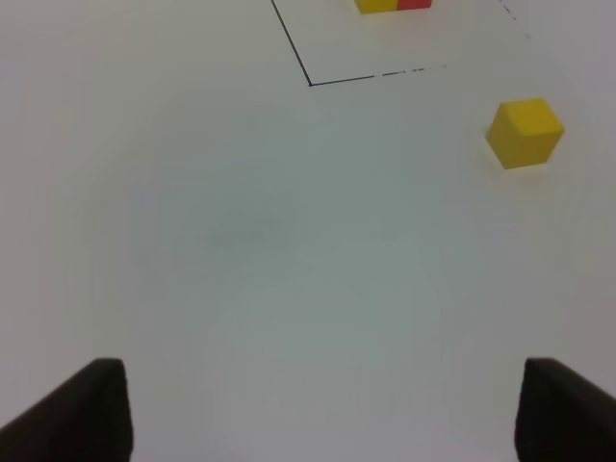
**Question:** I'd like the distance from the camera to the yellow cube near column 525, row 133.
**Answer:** 41.6 cm.

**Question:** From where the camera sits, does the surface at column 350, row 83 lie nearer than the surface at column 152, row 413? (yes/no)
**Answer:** No.

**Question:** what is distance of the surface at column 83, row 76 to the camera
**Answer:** 47.1 cm.

